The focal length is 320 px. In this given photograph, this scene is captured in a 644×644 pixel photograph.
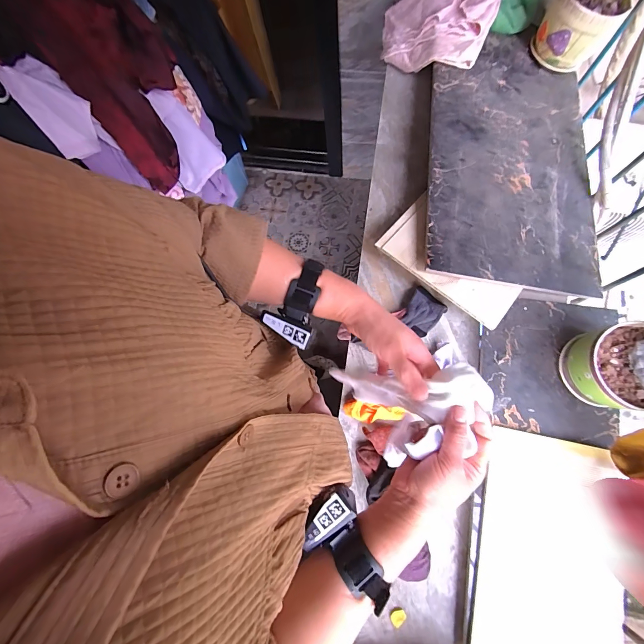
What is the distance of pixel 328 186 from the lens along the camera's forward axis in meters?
1.521

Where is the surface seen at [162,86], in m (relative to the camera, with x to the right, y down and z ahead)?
(-0.334, -0.495, 0.679)

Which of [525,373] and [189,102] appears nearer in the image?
[525,373]

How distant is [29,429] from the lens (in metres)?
0.106

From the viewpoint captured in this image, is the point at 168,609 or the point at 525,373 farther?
the point at 525,373

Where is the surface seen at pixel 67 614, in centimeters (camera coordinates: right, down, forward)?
(-8.9, 10.3, 11.3)

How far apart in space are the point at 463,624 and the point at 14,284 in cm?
71.2

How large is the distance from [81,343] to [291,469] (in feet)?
0.534

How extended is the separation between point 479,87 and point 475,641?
1027mm

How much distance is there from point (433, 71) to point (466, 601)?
1016 millimetres

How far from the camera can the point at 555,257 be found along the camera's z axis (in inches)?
23.79

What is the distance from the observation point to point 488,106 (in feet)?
2.263

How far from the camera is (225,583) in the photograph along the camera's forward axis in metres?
0.178

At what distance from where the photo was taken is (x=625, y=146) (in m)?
0.855

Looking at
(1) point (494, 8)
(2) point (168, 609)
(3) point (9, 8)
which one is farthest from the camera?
(1) point (494, 8)

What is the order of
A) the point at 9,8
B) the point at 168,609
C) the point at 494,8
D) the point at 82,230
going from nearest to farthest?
the point at 168,609
the point at 82,230
the point at 9,8
the point at 494,8

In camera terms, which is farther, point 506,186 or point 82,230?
point 506,186

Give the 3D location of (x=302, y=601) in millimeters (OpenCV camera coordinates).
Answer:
(-19, 263, 304)

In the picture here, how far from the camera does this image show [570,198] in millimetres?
654

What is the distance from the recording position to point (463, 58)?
706mm

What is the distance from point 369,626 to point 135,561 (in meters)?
0.584

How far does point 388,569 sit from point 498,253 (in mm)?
527

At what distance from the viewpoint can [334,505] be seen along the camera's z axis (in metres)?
0.328
